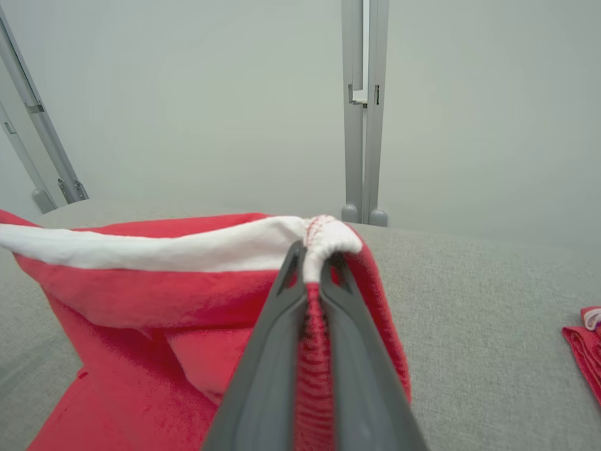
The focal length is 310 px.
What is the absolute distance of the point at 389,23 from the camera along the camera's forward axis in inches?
20.44

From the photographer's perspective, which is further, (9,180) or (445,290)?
(9,180)

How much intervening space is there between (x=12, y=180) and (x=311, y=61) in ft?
3.369

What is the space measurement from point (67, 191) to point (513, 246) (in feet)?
4.475

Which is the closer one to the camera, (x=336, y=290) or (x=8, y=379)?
(x=336, y=290)

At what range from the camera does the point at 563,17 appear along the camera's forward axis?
0.428 metres

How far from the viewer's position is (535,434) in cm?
18.5

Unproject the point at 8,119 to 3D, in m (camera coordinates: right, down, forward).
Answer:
(-0.911, -0.330, 0.933)

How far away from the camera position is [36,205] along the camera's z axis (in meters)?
1.033

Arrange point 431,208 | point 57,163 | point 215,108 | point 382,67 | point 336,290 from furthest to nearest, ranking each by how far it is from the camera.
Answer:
point 57,163 → point 215,108 → point 431,208 → point 382,67 → point 336,290

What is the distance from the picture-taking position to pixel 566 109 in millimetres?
482

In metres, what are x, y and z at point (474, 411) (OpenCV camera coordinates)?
(0.114, 0.123, 0.200)

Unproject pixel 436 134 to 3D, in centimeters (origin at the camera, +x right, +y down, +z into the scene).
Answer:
(25.6, -17.2, 58.0)

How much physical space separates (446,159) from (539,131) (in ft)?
0.498

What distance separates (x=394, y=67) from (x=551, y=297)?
44.8 cm

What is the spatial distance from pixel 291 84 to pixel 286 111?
2.21 inches

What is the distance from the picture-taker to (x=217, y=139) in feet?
2.581

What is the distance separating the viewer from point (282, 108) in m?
0.678

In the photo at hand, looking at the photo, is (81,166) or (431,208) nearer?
(431,208)

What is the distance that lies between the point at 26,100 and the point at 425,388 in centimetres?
131.9

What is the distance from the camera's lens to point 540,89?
48.2 centimetres

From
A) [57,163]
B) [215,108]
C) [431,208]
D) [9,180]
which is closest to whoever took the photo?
[431,208]

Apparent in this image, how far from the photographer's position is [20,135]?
0.969 meters
